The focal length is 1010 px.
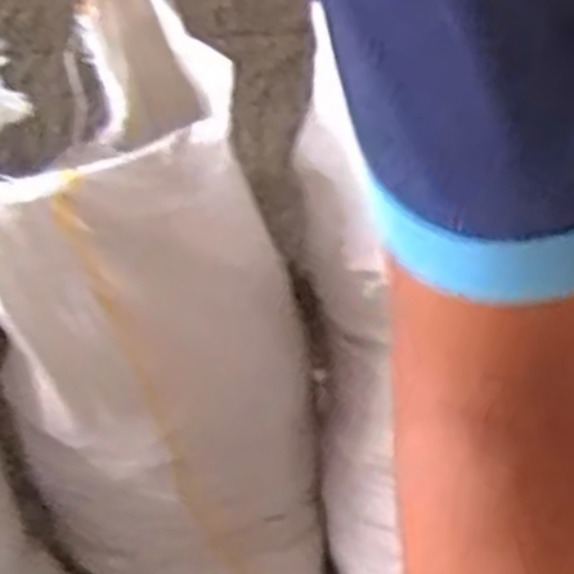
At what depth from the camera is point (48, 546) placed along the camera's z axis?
0.94 meters

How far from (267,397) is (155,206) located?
202mm

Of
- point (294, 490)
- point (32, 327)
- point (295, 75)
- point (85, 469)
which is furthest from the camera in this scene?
point (295, 75)

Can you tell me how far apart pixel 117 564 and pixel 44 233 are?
0.37 meters

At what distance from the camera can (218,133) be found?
2.308 feet

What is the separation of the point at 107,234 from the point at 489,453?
0.43m

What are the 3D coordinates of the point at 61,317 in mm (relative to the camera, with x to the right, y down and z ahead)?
(-150, 21, 665)

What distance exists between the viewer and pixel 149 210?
686mm

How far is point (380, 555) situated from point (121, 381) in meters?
0.29

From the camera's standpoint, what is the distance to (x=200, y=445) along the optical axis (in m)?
0.77

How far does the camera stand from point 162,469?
776 millimetres

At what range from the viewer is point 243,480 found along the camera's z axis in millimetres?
828

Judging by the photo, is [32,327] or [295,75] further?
[295,75]

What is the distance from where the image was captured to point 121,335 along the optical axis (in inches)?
27.56

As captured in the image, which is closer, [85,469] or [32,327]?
[32,327]

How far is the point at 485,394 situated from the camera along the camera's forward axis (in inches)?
10.99

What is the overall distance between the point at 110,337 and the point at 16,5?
567mm

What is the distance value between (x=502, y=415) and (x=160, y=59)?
2.059ft

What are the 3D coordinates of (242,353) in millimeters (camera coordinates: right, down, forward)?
(-35, 52, 777)

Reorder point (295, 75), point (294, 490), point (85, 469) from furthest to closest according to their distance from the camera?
point (295, 75)
point (294, 490)
point (85, 469)

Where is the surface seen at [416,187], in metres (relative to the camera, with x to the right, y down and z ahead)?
(0.032, -0.024, 0.256)

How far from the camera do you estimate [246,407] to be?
0.79 metres

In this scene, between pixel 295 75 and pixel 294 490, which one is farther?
pixel 295 75
